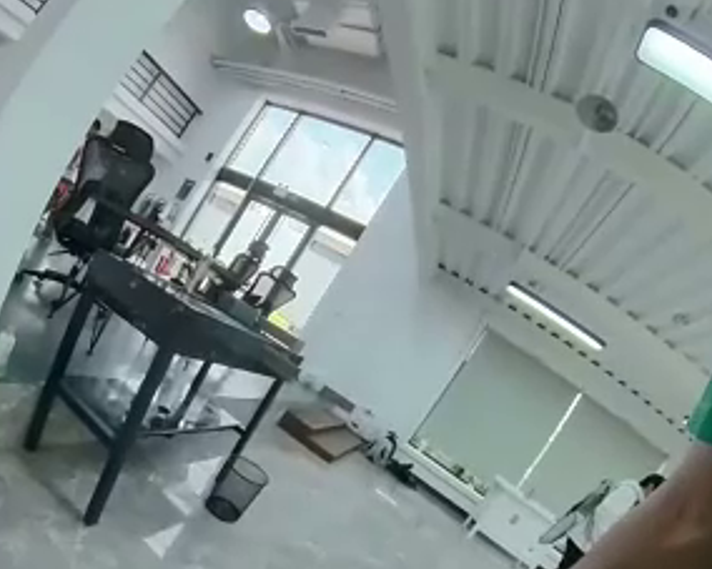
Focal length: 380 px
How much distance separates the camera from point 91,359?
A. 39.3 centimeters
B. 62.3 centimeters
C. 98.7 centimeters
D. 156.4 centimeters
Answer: D
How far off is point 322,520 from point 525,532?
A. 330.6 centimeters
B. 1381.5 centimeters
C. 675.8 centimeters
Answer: A
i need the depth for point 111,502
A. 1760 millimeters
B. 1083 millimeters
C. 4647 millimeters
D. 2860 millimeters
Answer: B
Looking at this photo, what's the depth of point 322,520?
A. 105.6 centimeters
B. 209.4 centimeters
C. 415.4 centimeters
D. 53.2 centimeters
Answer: B
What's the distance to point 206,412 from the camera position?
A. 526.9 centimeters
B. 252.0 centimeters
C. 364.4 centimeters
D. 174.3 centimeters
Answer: D
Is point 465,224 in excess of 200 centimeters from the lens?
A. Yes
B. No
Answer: A
